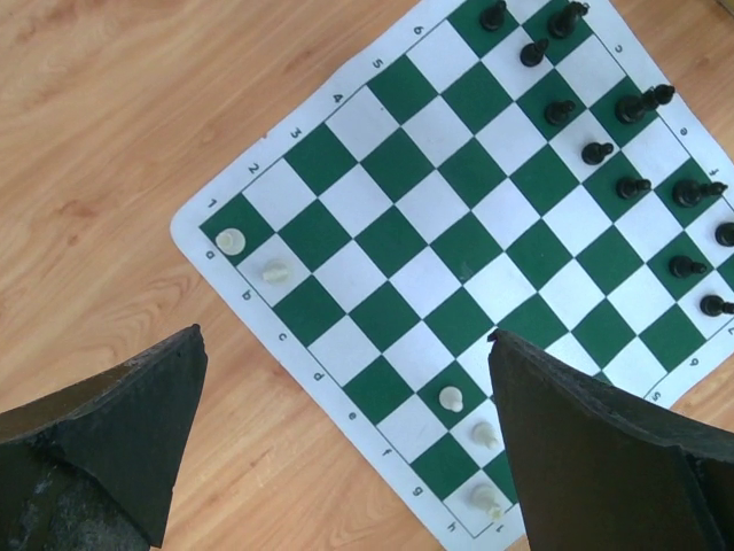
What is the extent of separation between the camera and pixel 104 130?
329 millimetres

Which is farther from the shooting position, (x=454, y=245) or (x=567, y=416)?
(x=454, y=245)

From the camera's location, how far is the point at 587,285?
35.6 cm

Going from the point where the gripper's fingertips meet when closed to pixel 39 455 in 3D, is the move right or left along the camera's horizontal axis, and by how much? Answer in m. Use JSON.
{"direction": "left", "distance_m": 0.040}

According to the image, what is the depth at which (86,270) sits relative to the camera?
33.2 cm

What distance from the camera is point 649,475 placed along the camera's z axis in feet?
0.235

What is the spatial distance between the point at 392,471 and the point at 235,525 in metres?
0.118

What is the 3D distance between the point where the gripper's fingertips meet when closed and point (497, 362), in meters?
0.044

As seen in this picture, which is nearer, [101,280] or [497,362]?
[497,362]

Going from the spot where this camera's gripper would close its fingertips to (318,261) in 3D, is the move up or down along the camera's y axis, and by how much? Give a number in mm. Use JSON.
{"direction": "up", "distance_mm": 29}

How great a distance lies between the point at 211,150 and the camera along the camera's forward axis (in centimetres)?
33.5

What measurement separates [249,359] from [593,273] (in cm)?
25.0

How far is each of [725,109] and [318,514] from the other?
1.346ft

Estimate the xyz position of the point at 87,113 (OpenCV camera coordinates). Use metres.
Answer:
(-0.189, -0.110, 0.328)

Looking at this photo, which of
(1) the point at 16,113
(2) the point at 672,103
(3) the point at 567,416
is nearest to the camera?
(3) the point at 567,416

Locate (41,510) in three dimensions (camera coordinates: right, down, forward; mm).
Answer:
(-46, 33, 68)

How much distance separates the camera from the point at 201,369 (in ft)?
0.464

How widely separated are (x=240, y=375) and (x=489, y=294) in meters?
0.183

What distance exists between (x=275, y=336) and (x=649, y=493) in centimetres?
29.0

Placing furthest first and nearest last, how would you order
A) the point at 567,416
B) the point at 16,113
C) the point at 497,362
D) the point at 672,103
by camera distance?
the point at 672,103 > the point at 16,113 > the point at 497,362 > the point at 567,416

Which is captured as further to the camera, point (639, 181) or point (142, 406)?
point (639, 181)

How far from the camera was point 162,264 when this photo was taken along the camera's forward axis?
0.336m

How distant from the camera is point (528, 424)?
0.389 ft

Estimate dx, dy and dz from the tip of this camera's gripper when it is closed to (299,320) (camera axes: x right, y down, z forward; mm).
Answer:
(-41, 13, 194)

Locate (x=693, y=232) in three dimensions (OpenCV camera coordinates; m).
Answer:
(0.234, -0.031, 0.360)

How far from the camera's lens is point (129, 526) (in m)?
0.096

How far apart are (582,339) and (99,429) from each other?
339 mm
